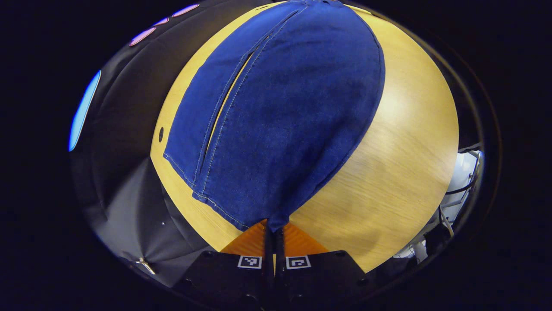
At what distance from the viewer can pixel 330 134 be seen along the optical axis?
113mm

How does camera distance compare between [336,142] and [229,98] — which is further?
[229,98]

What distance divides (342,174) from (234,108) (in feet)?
0.51

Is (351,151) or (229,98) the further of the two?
(229,98)

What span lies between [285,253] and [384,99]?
168 mm

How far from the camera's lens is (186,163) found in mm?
215

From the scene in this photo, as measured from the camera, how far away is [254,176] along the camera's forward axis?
149 millimetres

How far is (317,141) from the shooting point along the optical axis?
120 millimetres

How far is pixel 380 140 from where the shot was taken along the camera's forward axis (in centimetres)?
9.5

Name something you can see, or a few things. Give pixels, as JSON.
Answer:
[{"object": "wooden table", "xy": [401, 142]}]

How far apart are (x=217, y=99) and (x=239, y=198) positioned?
6.66 inches

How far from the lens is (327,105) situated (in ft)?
0.37

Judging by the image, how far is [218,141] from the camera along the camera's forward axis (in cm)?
17.5

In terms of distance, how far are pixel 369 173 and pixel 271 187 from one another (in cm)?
9.6

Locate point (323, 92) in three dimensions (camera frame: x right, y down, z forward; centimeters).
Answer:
(4.6, -7.3, 11.4)

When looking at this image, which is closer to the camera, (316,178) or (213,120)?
(316,178)

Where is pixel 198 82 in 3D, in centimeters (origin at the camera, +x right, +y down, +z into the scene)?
(-16.6, -18.4, 21.7)

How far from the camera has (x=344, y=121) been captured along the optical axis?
0.11 metres
